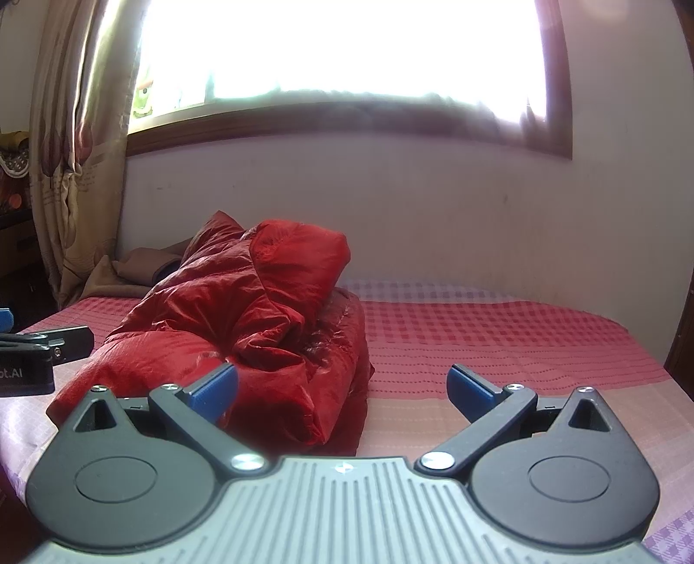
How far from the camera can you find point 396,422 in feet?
1.028

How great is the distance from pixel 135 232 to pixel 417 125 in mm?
793

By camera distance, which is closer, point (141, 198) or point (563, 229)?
point (563, 229)

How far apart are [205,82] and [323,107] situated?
416mm

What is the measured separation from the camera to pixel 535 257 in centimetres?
62.2

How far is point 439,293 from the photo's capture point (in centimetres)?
64.3

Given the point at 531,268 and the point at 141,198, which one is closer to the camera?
the point at 531,268

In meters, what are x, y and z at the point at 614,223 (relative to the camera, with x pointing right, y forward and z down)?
(0.620, 0.547, -0.159)

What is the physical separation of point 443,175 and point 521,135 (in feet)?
0.671

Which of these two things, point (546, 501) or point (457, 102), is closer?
point (546, 501)

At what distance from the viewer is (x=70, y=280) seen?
669 mm

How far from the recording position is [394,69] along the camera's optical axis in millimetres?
638

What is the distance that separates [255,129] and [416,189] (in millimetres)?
389

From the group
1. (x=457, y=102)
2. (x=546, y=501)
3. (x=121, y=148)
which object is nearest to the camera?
(x=546, y=501)

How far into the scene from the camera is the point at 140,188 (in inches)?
30.01

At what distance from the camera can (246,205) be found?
28.64 inches

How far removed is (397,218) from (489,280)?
9.39 inches

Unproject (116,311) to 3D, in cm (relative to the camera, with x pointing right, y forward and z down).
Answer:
(-43.9, 52.9, 3.6)

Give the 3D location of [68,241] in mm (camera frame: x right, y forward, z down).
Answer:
(-734, 642, -138)

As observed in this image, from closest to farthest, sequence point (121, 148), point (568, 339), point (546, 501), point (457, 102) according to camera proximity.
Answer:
point (546, 501)
point (568, 339)
point (457, 102)
point (121, 148)

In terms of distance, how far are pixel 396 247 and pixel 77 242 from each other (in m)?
0.831

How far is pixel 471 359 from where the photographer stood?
1.408ft

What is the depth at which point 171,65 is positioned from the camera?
0.732 metres
